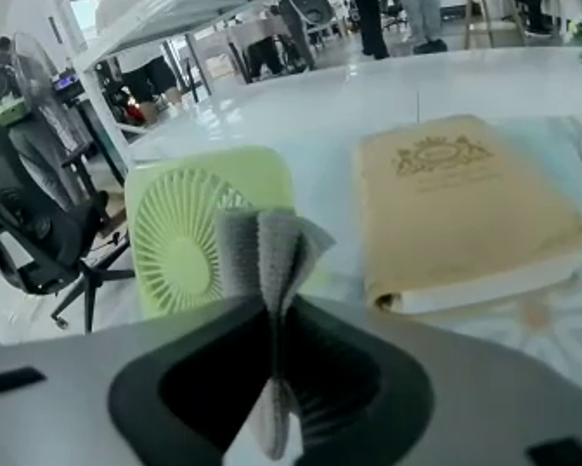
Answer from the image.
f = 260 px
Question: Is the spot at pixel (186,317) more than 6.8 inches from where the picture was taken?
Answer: no

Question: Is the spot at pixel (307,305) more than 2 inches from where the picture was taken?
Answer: yes

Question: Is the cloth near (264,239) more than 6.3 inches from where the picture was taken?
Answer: no

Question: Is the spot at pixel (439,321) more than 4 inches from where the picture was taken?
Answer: yes

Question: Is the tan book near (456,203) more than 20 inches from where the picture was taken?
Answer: no

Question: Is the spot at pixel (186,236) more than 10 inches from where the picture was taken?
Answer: no

